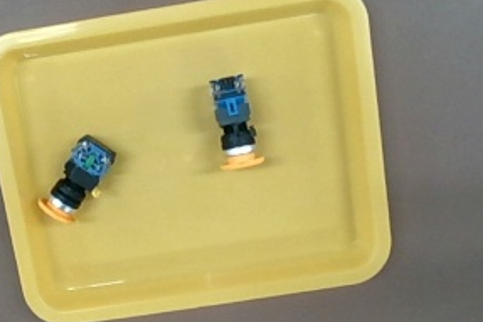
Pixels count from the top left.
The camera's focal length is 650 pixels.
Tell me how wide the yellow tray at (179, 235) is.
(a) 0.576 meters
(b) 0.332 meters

(b) 0.332 meters

